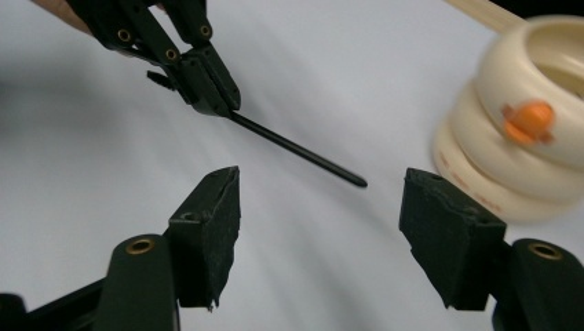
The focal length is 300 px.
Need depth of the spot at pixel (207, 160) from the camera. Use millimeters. 238 millimeters
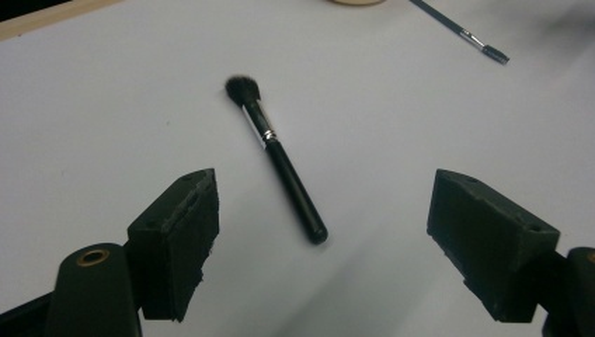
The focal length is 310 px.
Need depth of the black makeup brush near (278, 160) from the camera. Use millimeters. 202 millimeters
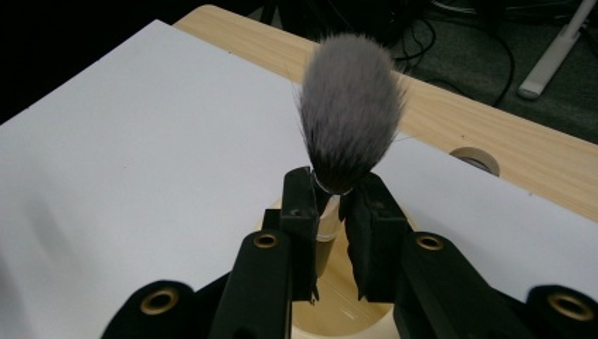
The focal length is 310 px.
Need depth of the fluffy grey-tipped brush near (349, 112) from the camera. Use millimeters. 67 millimeters
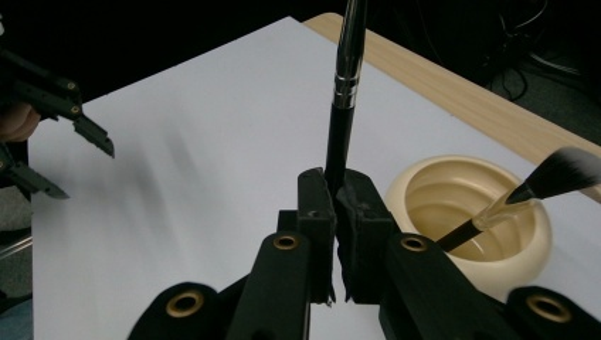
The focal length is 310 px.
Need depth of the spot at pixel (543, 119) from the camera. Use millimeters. 388 millimeters
